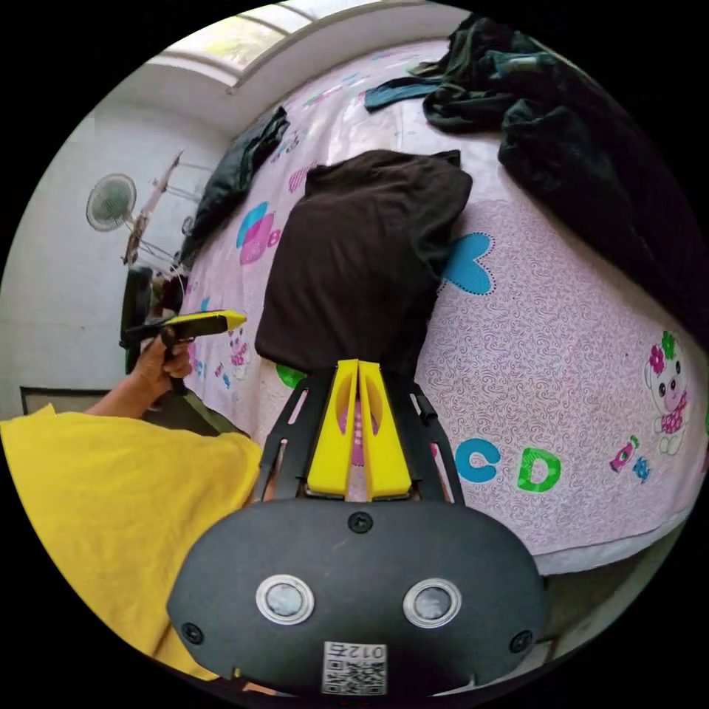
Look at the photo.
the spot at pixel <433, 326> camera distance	0.244 metres
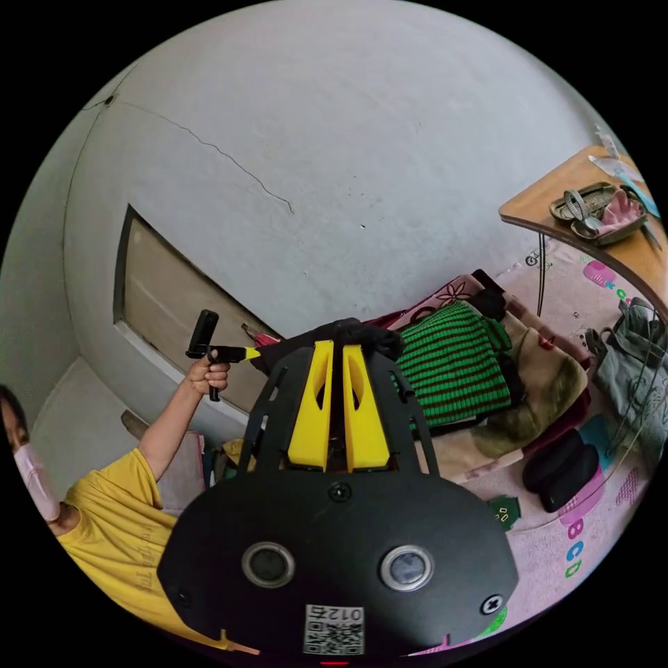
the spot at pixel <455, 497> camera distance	0.039 metres
